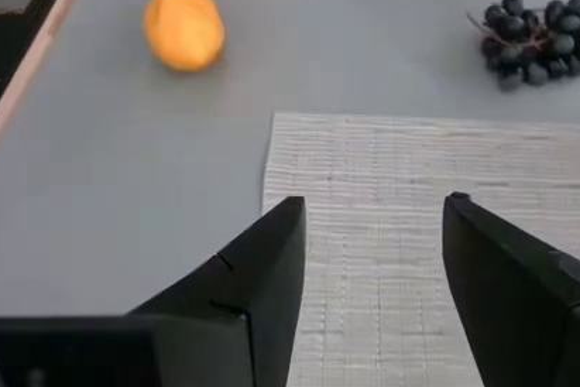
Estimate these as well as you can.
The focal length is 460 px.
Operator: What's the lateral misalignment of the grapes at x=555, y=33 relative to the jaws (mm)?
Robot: Something like 157 mm to the right.
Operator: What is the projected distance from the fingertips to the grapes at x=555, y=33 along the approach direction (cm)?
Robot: Close to 26.9 cm.
